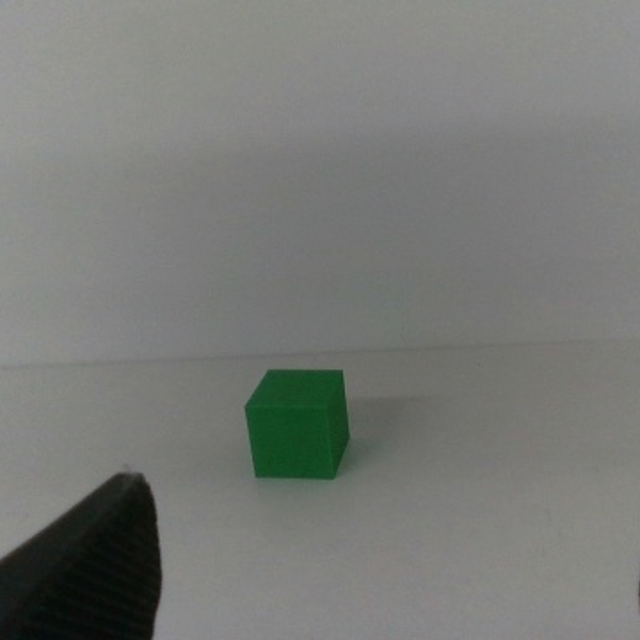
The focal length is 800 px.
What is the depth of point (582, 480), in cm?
47.1
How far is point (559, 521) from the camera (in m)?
0.44
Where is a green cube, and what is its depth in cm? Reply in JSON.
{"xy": [297, 424], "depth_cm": 47.9}
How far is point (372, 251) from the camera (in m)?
0.63
